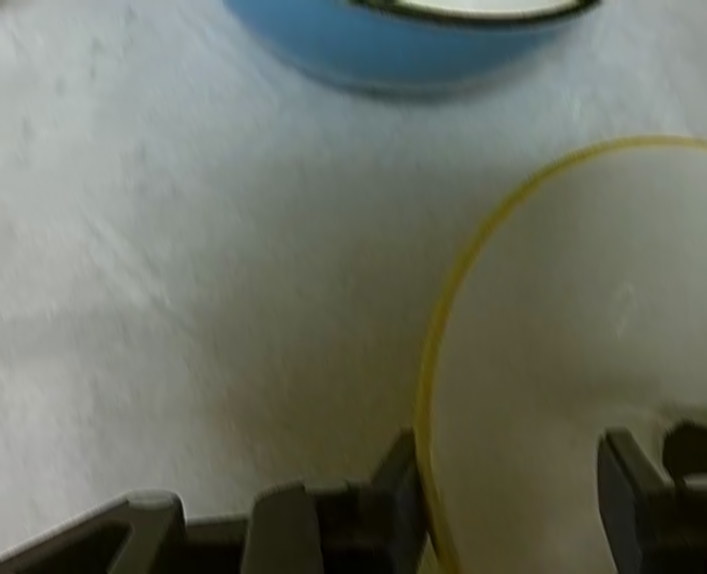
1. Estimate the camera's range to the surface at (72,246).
Around 213mm.
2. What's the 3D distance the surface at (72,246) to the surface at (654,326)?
Approximately 155mm.
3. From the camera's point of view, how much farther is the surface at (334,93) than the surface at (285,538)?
The surface at (334,93) is 164mm farther back.
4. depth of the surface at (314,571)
Depth: 82mm.
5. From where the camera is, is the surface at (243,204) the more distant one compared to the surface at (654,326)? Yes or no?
Yes.
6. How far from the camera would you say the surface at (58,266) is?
Its depth is about 210mm.
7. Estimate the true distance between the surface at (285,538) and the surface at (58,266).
approx 145mm
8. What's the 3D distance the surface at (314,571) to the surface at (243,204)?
159mm
